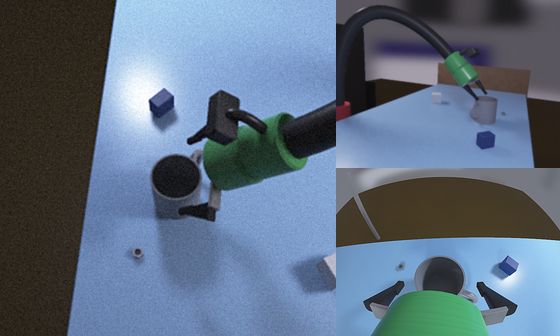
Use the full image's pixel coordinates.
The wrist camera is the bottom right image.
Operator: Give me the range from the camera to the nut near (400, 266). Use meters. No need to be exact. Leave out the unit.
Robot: 0.24
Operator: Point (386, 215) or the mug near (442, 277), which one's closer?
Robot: mug near (442, 277)
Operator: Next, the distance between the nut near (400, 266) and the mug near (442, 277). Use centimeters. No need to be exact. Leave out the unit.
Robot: 12
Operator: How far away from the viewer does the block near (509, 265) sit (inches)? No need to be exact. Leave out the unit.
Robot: 9
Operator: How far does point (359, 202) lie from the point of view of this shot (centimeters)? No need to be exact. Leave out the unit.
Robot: 84
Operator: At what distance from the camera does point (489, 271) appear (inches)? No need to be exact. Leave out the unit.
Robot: 10
